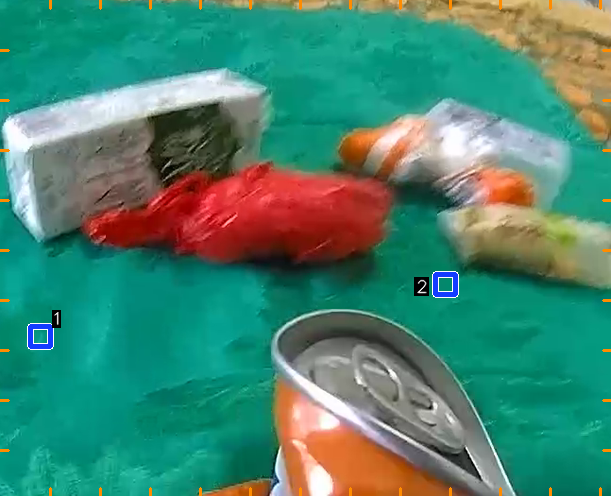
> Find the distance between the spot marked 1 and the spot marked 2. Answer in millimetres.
I'd say 160mm.
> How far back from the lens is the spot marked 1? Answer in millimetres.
185mm, roughly.
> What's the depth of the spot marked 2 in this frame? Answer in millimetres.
The depth is 239mm.
